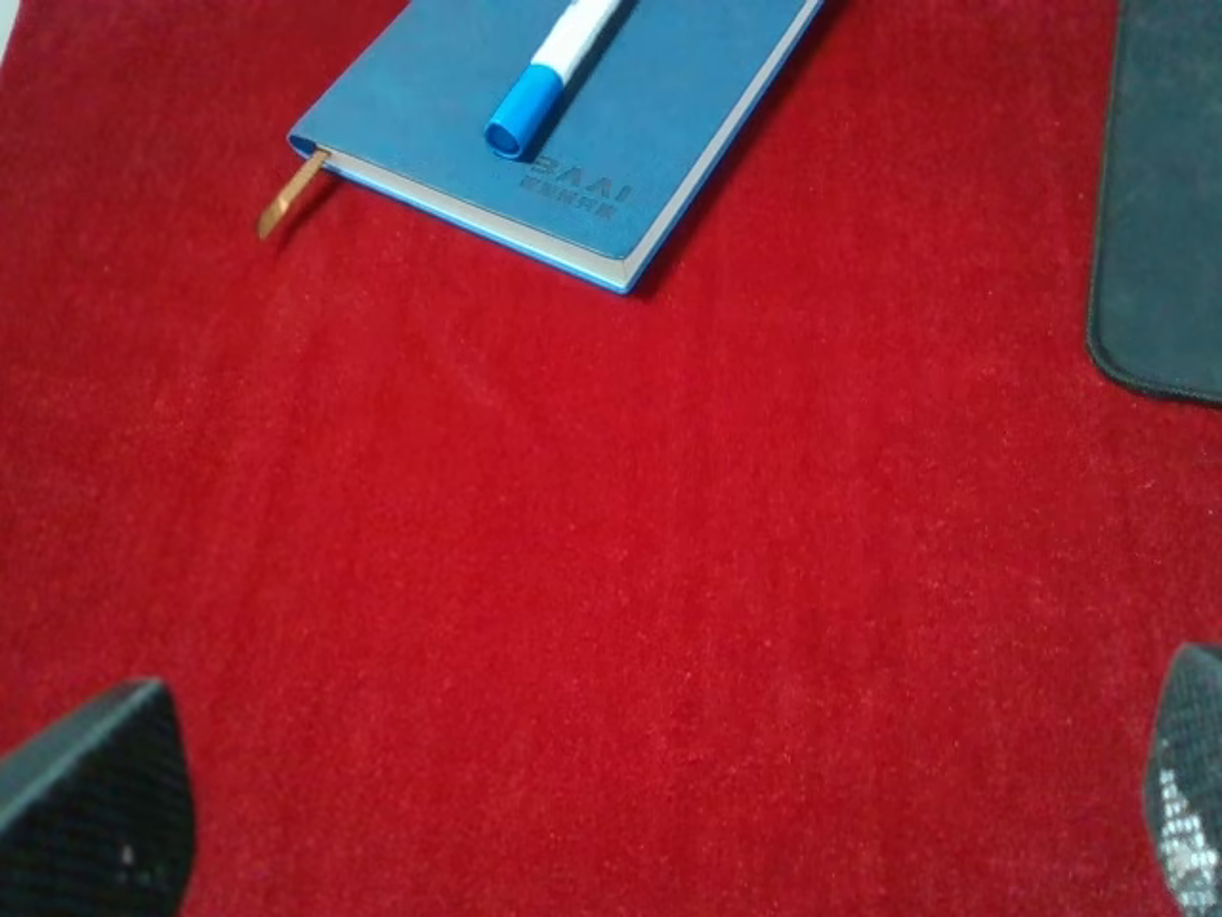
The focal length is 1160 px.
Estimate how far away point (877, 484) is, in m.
0.41
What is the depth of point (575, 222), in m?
0.45
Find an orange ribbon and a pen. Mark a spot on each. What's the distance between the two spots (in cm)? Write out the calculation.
Orange ribbon: at (291, 193), depth ≈ 47.2 cm
Pen: at (547, 88), depth ≈ 46.4 cm
Gap across the image ≈ 11.1 cm
Depth gap = 47.2 − 46.4 = 0.8 cm
Total distance = √(gap across the image² + depth gap²) = √(11.1² + 0.8²) = 11.1 cm
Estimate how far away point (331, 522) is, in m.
0.41
